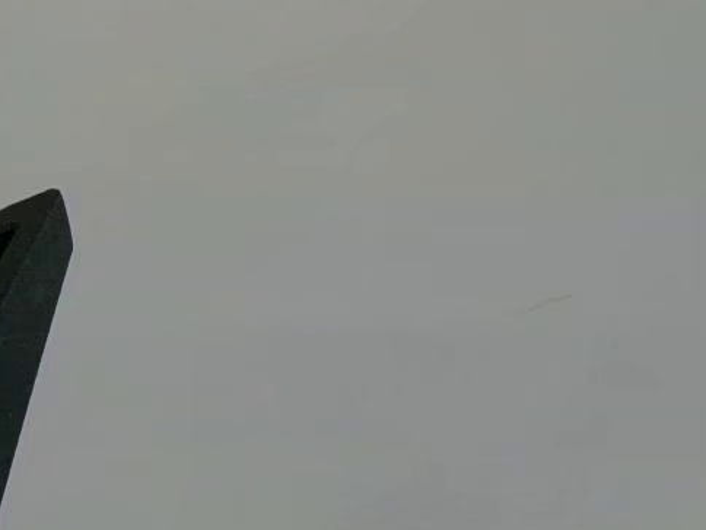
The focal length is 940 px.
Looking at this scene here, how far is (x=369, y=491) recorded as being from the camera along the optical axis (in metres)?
0.284

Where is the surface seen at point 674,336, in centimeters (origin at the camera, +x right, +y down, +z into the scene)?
(11.1, 2.5, 32.6)

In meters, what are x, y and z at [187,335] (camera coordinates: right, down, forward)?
(-0.058, 0.024, 0.329)

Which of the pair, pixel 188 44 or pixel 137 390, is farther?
pixel 188 44

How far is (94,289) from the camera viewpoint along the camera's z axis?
345mm

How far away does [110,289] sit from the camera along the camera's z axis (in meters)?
0.345

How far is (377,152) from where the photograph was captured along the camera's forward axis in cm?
40.1

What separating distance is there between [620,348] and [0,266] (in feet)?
0.821

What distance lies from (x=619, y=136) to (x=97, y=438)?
25.0cm

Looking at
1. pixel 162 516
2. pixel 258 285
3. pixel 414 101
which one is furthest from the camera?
pixel 414 101

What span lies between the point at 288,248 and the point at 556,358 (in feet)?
0.354

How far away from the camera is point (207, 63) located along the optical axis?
0.452 metres

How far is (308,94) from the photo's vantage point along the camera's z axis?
0.433m

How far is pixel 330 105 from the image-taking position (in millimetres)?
427

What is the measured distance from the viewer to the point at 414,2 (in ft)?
1.624

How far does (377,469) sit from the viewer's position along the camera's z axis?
28.9cm

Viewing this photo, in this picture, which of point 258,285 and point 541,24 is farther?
point 541,24

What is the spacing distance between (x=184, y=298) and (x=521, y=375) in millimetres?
122

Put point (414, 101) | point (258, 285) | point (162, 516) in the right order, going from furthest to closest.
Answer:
1. point (414, 101)
2. point (258, 285)
3. point (162, 516)

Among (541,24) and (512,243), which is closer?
(512,243)

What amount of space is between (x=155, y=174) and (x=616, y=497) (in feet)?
0.729

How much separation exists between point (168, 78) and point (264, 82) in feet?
0.152

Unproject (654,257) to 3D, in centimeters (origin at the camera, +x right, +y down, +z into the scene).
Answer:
(11.2, -0.3, 35.4)
